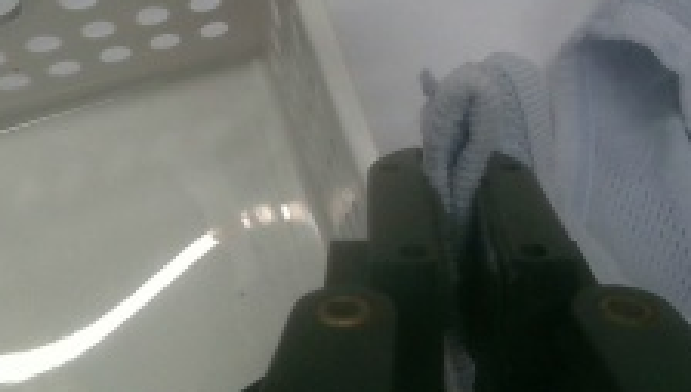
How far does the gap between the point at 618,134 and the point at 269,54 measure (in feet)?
0.38

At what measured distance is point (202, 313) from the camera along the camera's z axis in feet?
0.68

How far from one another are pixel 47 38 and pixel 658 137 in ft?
0.61

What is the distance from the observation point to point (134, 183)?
0.21 m

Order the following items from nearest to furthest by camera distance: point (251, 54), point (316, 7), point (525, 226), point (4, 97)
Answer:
point (525, 226) < point (316, 7) < point (4, 97) < point (251, 54)

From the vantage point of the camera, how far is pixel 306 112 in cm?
17.4

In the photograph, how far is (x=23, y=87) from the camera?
0.643 feet

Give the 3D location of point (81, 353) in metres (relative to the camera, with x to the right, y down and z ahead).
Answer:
(-0.077, 0.046, 0.202)

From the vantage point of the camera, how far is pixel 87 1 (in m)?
0.17

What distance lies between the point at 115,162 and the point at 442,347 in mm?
158

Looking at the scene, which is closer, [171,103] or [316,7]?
[316,7]

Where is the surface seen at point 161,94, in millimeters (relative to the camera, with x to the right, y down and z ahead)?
(-59, -33, 217)

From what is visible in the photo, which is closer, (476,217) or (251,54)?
(476,217)

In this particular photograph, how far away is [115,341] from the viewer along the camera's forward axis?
203 millimetres

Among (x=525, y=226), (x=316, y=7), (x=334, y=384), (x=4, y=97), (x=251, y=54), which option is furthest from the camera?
(x=251, y=54)

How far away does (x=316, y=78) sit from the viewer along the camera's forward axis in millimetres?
144

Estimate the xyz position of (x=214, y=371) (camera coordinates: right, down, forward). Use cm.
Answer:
(-3.9, 5.2, 20.3)

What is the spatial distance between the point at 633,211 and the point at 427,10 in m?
0.10

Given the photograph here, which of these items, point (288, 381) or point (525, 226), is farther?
point (525, 226)

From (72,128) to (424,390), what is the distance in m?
0.17

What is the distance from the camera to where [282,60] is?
7.42 inches

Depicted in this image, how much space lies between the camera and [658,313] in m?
0.07

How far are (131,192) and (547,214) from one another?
154 millimetres
